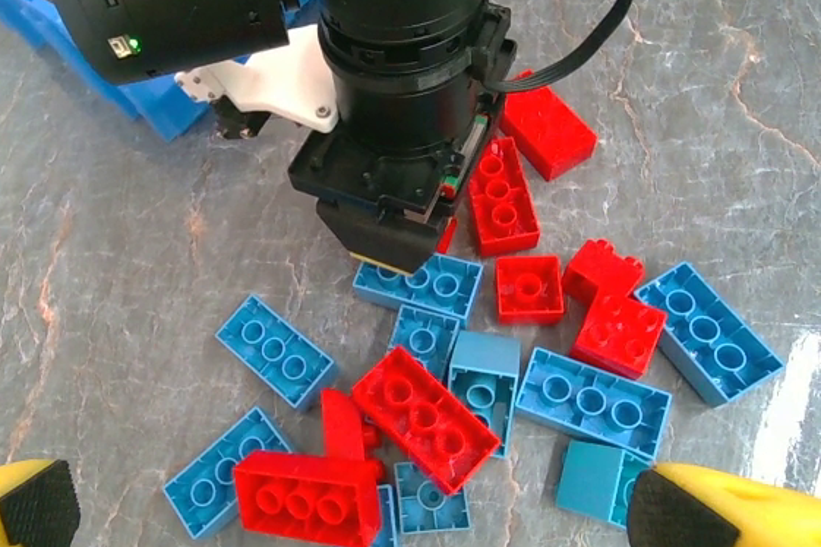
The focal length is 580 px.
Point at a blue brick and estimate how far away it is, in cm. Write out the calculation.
Position in the image: (714, 350)
Edges: (672, 363), (732, 309)
Size in pixels = √((732 − 672)² + (363 − 309)²) = 81 px
Real size ≈ 3.7 cm
Distance from the camera = focal length × real size / size in pixels = 580 × 3.7 / 81 = 26.5 cm
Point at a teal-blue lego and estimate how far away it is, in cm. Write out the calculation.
Position in the image: (597, 477)
Edges: (588, 517), (612, 448)
Size in pixels = √((612 − 588)² + (517 − 448)²) = 73 px
Real size ≈ 3.2 cm
Distance from the camera = focal length × real size / size in pixels = 580 × 3.2 / 73 = 25.4 cm
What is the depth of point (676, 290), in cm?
28.0
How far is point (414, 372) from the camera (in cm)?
26.7
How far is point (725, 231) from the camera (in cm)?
30.8
